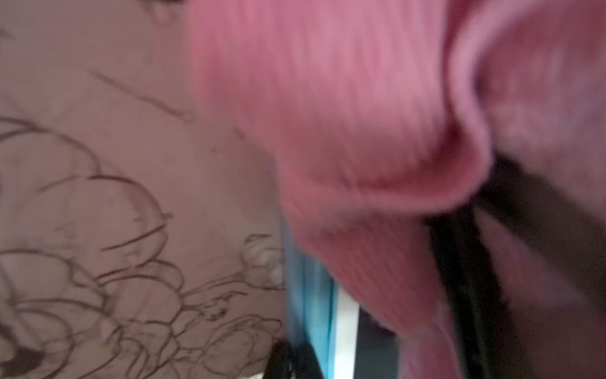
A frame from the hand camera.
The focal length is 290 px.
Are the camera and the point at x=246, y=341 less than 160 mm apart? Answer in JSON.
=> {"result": true}
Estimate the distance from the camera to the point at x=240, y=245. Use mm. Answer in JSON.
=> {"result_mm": 69}
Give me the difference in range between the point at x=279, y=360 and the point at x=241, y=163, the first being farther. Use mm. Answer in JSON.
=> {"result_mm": 20}
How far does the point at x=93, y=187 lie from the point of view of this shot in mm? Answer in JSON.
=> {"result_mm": 53}
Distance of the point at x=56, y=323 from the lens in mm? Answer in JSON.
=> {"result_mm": 58}
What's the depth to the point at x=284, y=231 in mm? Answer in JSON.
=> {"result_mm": 72}
